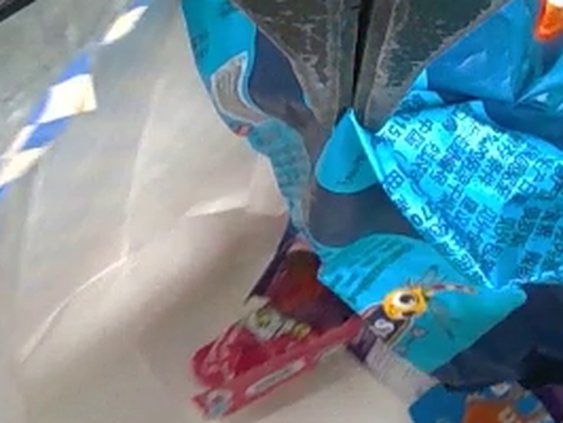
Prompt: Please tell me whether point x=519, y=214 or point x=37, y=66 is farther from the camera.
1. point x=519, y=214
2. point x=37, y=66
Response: 2.

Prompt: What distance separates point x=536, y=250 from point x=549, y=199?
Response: 9 mm

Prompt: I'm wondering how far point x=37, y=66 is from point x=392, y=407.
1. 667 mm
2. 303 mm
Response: 2.

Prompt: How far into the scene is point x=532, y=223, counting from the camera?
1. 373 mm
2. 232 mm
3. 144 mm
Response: 3.

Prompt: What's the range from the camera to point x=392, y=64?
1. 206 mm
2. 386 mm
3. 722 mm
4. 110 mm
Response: 4.

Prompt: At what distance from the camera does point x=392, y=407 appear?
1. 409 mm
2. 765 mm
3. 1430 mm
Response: 1.

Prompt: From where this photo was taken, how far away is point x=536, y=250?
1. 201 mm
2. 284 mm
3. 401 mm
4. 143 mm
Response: 4.

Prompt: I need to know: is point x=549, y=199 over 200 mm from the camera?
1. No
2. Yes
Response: 1.

